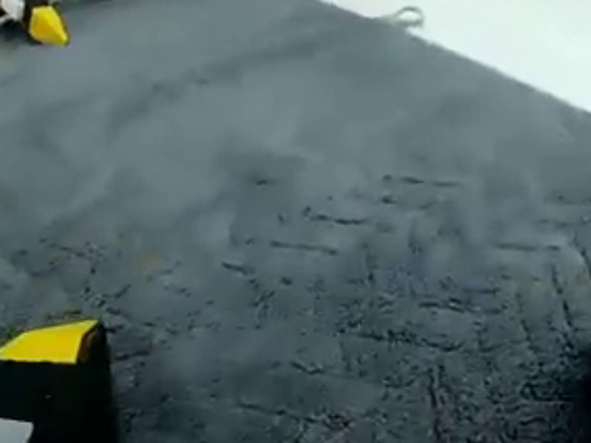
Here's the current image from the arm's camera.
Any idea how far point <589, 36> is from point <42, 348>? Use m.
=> about 0.430m
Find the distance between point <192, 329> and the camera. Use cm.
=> about 12.8cm
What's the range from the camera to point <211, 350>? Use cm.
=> about 12.3cm
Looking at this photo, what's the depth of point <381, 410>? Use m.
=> about 0.106m
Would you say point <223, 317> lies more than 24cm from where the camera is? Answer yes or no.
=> no
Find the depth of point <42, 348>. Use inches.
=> about 3.8in
